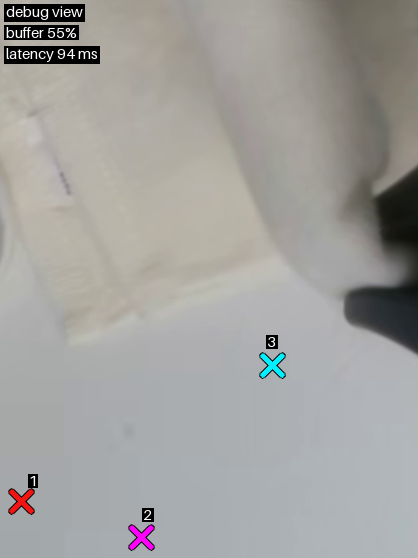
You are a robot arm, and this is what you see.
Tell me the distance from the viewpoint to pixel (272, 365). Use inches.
9.0
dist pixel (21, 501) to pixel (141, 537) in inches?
1.8
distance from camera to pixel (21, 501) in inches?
10.2
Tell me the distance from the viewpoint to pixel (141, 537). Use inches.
10.0
